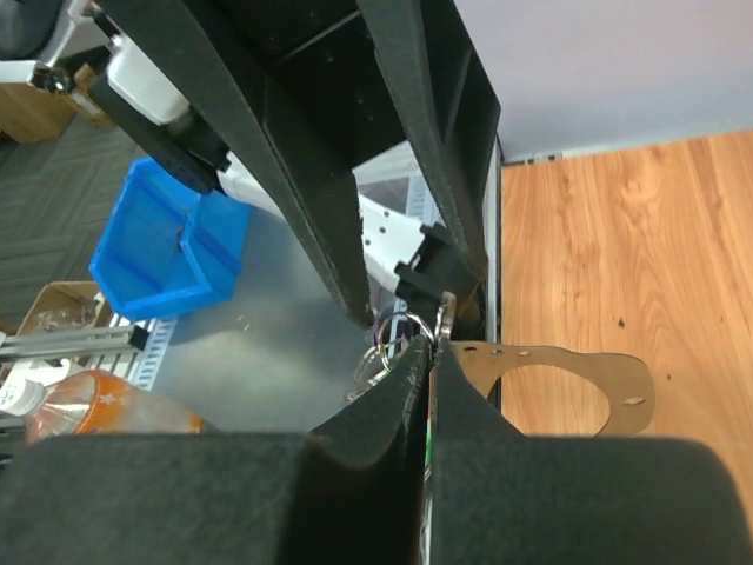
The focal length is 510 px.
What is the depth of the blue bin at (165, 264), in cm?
70.4
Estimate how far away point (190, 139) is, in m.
0.444
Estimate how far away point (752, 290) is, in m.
0.522
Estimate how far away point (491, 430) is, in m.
0.080
